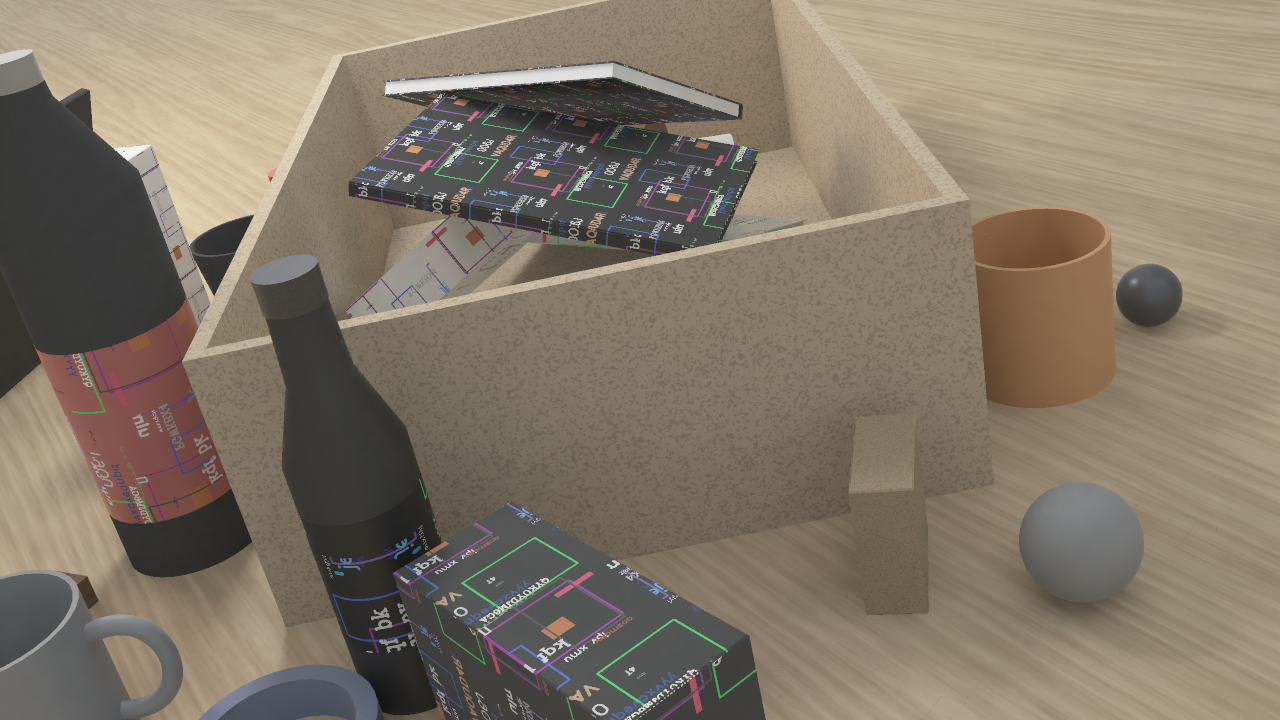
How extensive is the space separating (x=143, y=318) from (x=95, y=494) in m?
0.232

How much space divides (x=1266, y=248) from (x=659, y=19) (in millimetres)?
545

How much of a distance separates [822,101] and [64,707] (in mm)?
665

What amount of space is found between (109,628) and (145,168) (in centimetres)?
42.3

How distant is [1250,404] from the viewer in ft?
2.557

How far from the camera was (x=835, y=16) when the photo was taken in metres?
1.660

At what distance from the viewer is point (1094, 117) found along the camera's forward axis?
47.64 inches

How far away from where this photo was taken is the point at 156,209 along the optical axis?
0.991 meters

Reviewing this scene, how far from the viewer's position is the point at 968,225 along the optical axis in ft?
2.255

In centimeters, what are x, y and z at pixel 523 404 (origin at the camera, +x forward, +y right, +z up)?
(71.5, -6.0, -2.3)

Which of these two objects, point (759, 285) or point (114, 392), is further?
point (114, 392)

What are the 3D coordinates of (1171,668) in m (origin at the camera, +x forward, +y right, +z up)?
(0.612, 0.236, -0.137)

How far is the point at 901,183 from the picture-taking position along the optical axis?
0.793 meters

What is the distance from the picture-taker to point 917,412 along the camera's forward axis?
2.408 ft

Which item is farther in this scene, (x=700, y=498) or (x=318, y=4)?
(x=318, y=4)

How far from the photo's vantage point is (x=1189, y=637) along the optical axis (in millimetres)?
626

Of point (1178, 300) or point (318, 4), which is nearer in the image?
point (1178, 300)
